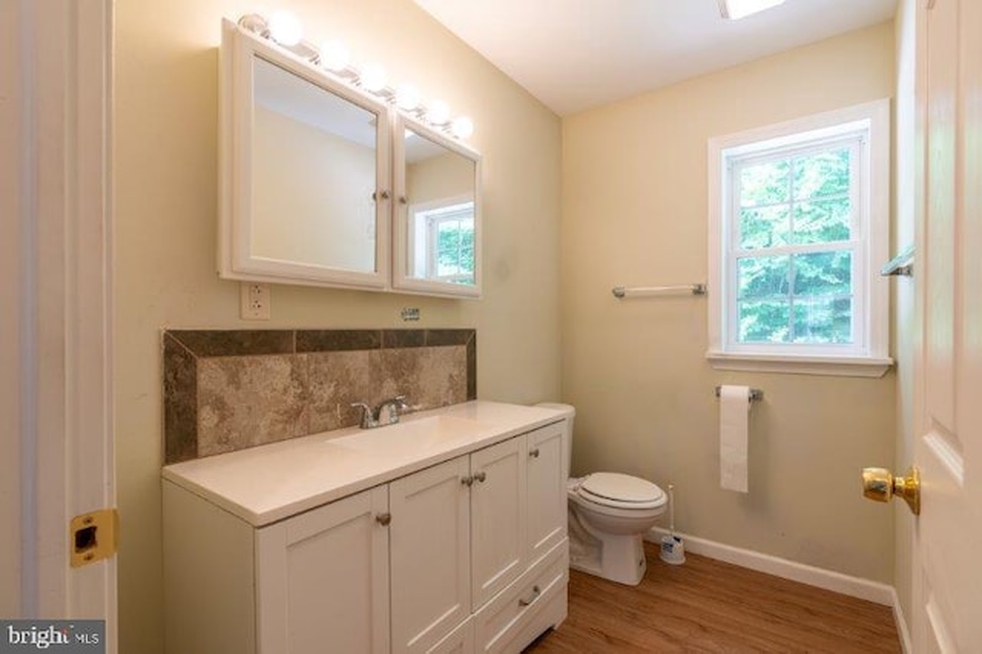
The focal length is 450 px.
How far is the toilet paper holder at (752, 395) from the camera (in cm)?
224.0
